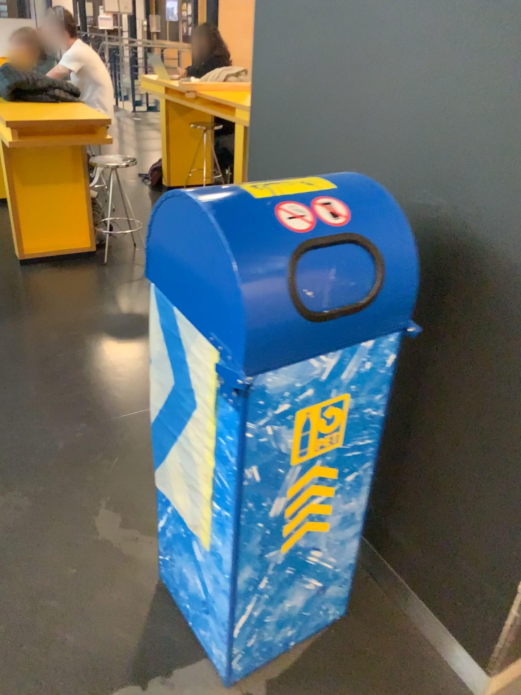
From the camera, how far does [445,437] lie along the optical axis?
1275 millimetres

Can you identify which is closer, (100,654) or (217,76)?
(100,654)

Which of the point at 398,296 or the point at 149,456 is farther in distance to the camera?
the point at 149,456

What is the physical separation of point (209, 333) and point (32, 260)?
2876 millimetres

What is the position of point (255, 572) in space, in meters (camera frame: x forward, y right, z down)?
(1.16, -0.01, 0.47)

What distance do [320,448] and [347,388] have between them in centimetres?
14

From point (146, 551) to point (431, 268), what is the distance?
1.10m

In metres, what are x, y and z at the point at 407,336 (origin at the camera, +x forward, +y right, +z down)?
(1.09, 0.28, -0.01)

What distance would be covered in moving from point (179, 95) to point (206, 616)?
162 inches

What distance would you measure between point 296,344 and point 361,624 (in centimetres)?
92

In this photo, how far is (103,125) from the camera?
2932 millimetres

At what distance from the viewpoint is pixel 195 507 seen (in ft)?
4.06

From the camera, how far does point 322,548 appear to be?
1.26 m

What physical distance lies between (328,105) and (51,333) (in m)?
1.85

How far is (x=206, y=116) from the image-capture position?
176 inches

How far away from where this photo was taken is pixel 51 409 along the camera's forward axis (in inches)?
86.8

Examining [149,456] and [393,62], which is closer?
[393,62]

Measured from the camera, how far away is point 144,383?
2.37 metres

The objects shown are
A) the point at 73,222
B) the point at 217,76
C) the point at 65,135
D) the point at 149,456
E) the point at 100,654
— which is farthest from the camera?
the point at 217,76

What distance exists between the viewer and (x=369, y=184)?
1.05m

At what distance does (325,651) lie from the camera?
140 centimetres

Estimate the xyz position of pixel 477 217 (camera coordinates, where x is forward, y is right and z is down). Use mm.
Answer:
(1072, 406, -229)

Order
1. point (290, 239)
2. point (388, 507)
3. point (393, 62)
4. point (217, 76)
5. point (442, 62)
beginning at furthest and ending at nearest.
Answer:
point (217, 76)
point (388, 507)
point (393, 62)
point (442, 62)
point (290, 239)
